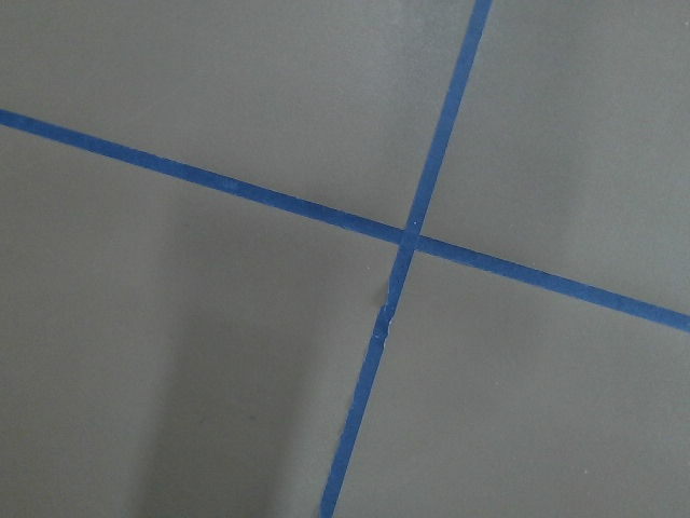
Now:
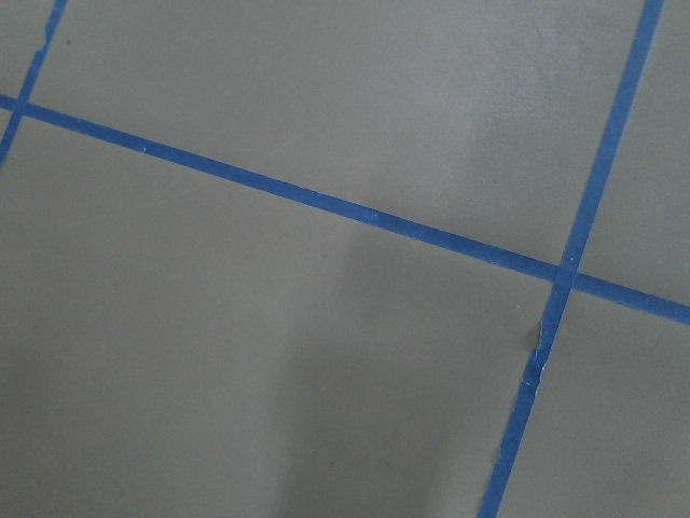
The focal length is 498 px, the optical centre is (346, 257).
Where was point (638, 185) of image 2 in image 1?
[473, 153]
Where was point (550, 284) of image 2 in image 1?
[396, 246]
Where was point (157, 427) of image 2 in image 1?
[25, 401]
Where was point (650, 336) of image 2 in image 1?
[480, 289]
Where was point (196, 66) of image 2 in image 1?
[40, 26]
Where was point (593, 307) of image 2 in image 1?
[433, 265]
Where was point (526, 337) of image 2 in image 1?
[375, 295]
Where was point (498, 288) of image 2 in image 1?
[350, 251]
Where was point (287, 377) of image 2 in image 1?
[154, 344]
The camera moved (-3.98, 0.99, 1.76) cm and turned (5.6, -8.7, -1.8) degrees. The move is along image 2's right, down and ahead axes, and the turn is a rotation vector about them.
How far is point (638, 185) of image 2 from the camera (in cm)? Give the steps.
Match in image 1: (473, 153)
Lens distortion: small
Without the rotation = (473, 153) rotated by (-5.6, 8.7, 1.8) degrees = (557, 204)
Disparity in x = 557 - 638 = -81 px
Pixels from centre = 557 - 346 = 211 px
Depth = (focal length · move right - pixels from centre · move ahead) / disparity = (498 · (-3.98) - 211 · 1.76) / (-81) = (-1982.04 - 371.36) / (-81) = -2353.4 / (-81) = 29.1 cm
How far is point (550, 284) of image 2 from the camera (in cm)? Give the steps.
Match in image 1: (396, 246)
Lens distortion: small
Without the rotation = (396, 246) rotated by (-5.6, 8.7, 1.8) degrees = (474, 298)
Disparity in x = 474 - 550 = -76 px
Pixels from centre = 474 - 346 = 128 px
Depth = (focal length · move right - pixels from centre · move ahead) / disparity = (498 · (-3.98) - 128 · 1.76) / (-76) = (-1982.04 - 225.28) / (-76) = -2207.32 / (-76) = 29.0 cm
